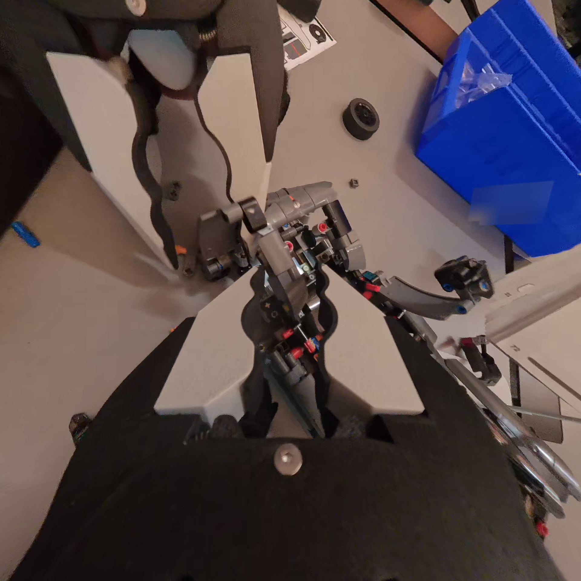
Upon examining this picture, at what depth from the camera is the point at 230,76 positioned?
0.331 feet

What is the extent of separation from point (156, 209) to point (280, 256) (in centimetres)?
7.2

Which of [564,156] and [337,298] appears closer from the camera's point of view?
[337,298]

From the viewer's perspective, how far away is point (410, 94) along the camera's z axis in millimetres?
345

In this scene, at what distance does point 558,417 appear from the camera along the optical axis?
0.667 feet

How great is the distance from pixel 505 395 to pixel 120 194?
421mm

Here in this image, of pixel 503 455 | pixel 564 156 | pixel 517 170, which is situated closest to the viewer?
pixel 503 455

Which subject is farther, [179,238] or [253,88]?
[179,238]

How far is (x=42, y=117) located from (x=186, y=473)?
0.733 feet

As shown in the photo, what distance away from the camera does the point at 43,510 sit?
0.428 feet

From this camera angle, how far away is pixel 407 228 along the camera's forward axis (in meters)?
0.290

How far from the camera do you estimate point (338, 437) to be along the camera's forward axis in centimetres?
5.7

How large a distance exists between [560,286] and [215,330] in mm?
197

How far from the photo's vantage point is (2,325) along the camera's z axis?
138 millimetres

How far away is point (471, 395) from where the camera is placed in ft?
0.524

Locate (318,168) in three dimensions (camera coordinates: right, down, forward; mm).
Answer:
(29, -127, 254)

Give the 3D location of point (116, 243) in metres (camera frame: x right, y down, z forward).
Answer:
(-0.120, -0.032, 0.169)

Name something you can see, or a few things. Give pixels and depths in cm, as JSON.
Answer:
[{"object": "lego model", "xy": [283, 251], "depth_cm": 13.5}, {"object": "pale table", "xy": [390, 63], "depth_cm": 34.1}, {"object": "white printed sheet", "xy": [306, 41], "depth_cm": 28.2}, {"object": "blue bin", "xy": [515, 151], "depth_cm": 26.6}]
